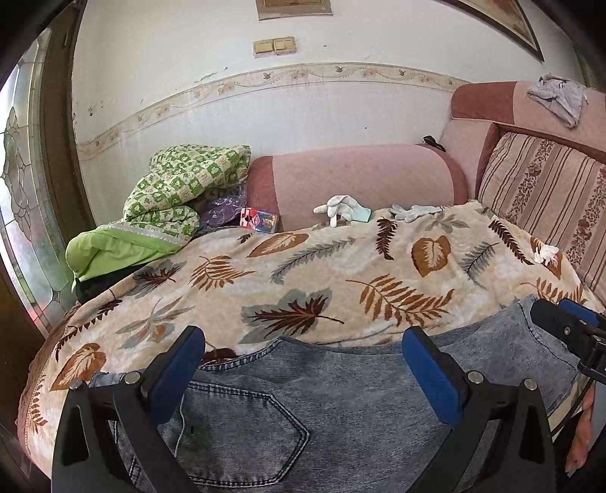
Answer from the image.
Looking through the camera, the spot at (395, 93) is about 771 millimeters away.
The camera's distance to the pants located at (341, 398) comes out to 206 millimeters.
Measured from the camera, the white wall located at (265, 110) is 785 millimeters away.
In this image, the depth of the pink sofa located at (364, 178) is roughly 673 millimeters.
